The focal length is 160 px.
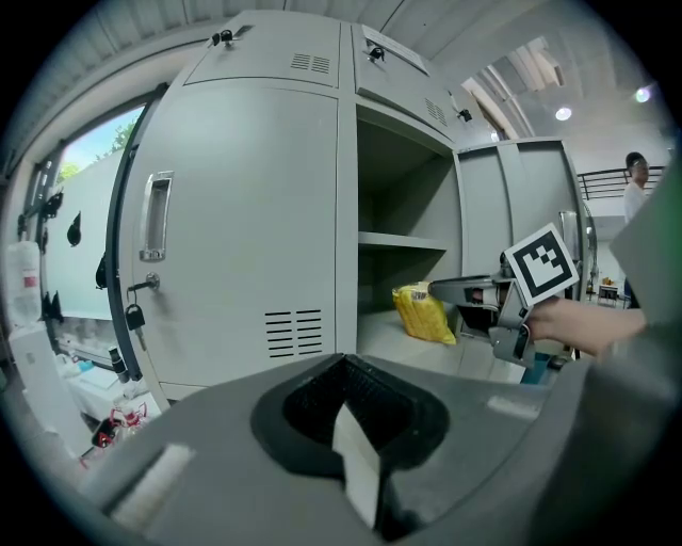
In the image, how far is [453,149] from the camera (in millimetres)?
262

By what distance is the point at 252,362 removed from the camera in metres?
0.166

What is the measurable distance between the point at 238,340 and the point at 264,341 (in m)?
0.032

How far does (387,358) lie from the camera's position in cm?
24.4

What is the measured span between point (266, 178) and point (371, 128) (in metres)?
0.228

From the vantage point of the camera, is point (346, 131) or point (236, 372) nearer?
point (236, 372)

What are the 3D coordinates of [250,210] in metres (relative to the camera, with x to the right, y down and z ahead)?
(-0.100, -0.071, 0.155)

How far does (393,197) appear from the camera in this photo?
51.4cm

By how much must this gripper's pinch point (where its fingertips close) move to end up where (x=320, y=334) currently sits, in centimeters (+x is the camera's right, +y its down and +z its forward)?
(-3.5, 2.1, 8.3)

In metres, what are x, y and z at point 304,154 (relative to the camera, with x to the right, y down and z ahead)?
(-0.047, -0.149, 0.168)

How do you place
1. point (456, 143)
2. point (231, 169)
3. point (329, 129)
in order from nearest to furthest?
point (231, 169)
point (329, 129)
point (456, 143)

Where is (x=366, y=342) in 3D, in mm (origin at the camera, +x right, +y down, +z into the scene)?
(47, 135, 304)

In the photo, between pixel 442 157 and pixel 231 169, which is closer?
pixel 231 169

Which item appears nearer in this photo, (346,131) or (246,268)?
(246,268)

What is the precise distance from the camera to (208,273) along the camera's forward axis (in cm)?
14.5

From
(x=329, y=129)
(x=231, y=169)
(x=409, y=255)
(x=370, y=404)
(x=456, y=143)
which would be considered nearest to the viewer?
(x=370, y=404)

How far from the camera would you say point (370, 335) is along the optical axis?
0.337 meters

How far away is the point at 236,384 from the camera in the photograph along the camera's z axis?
6.1 cm

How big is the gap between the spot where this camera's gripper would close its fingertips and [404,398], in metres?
0.056

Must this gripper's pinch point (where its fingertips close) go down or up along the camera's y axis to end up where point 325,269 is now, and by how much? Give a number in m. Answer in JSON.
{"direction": "up", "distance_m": 0.060}

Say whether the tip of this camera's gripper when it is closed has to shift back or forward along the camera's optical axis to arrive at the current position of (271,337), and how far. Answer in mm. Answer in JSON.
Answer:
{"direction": "forward", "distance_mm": 63}

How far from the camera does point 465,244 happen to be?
28.6 centimetres

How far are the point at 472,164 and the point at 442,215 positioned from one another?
0.137 meters

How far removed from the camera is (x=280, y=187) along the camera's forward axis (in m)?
0.164

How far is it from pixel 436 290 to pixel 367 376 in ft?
0.619

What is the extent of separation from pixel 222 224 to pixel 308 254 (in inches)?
4.02

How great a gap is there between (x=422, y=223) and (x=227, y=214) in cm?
43.8
